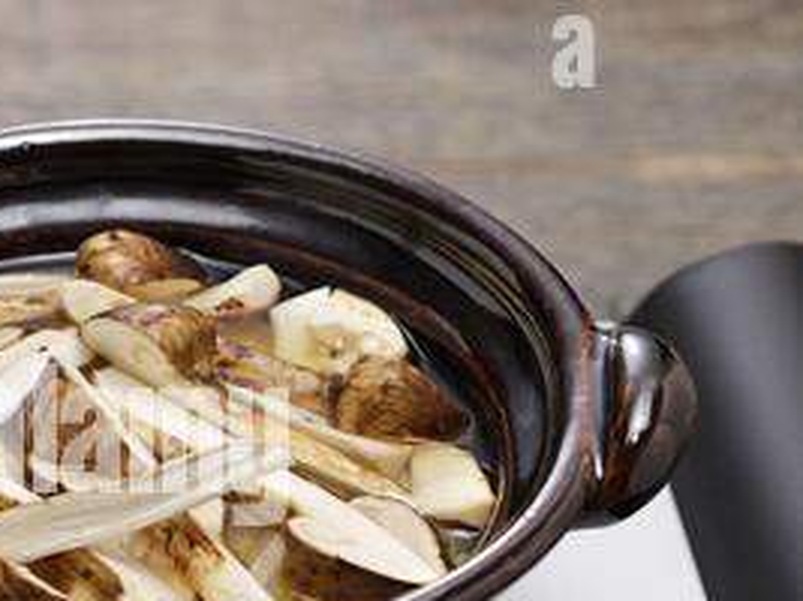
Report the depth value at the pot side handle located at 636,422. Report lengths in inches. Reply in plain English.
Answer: Roughly 35.4 inches.
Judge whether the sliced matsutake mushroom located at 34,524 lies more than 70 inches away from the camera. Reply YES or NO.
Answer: NO
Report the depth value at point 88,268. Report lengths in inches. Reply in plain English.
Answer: Roughly 39.4 inches.
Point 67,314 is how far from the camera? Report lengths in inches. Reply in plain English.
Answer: Roughly 39.1 inches from the viewpoint.
